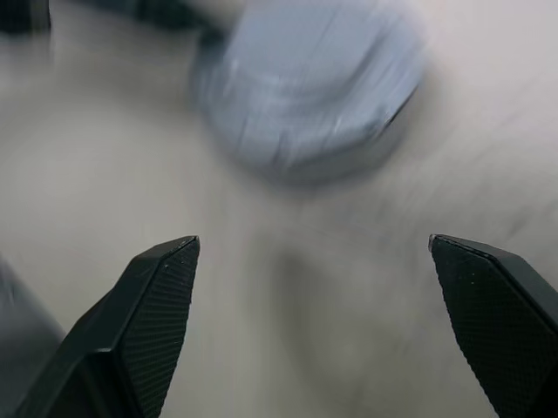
Pixel 289,260 has a depth from the camera of 144 mm.
Looking through the camera, pixel 400,195 is about 149 mm away.
Of pixel 275,319 and pixel 471,140, the camera is farther from pixel 471,140.
Pixel 289,260 and pixel 275,319 are 24 mm apart.
In this image, the depth of pixel 32,285 is roughly 158 mm.
